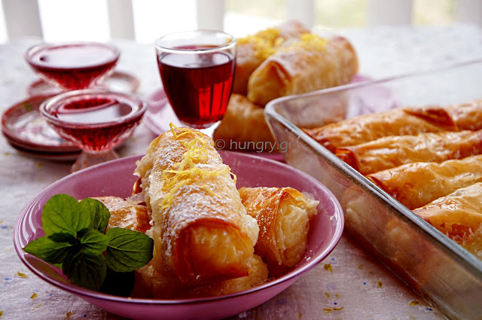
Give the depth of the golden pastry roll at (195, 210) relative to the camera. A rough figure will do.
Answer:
40 centimeters.
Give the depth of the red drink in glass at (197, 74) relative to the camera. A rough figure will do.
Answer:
55 centimeters.
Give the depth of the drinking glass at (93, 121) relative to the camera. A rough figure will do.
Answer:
54 centimeters.
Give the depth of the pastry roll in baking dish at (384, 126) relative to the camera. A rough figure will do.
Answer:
56 centimeters.
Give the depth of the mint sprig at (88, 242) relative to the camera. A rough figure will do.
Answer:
40 centimeters.
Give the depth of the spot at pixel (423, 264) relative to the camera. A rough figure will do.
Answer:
42 centimeters.
